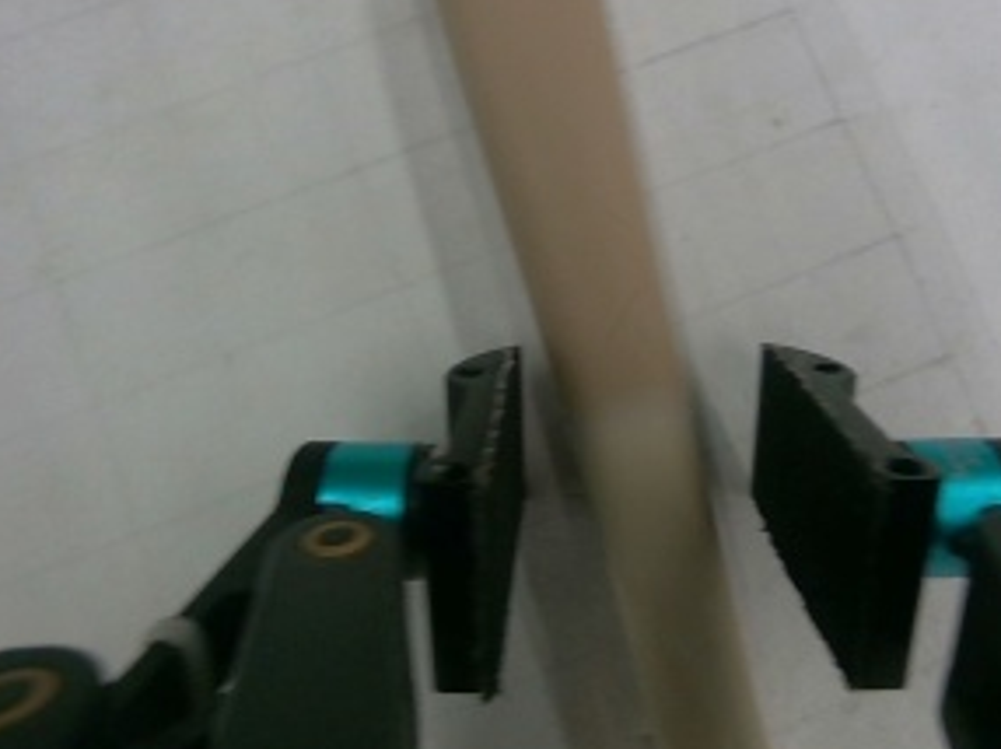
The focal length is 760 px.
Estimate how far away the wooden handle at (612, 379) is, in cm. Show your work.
Real span ≈ 1.7 cm
Edges: (561, 392), (687, 361)
Span in pixels = √((687 − 561)² + (392 − 361)²) = 130 px
Depth = focal length × real span / span in pixels = 760 × 1.7 / 130 = 9.9 cm
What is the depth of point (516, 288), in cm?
11.3
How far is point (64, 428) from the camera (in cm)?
10.9
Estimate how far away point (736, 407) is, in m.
0.112
